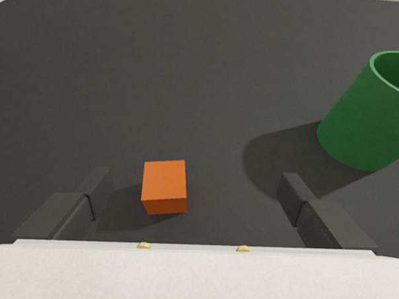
**how far is it the block at (164, 187) to the mug at (370, 116)**
Roughly 0.189m.

**Need the farther of the block at (164, 187) and point (4, 51) from the camera.**
Point (4, 51), it's more distant.

**How much distance separates the camera from the mug at (370, 116)?**
Roughly 0.176m.

**Estimate the extra distance from the camera to point (36, 7) compared with point (231, 136).**
Looks like 0.200m.

**How far does the camera sit from point (202, 129)?**
I'd say 0.241m.

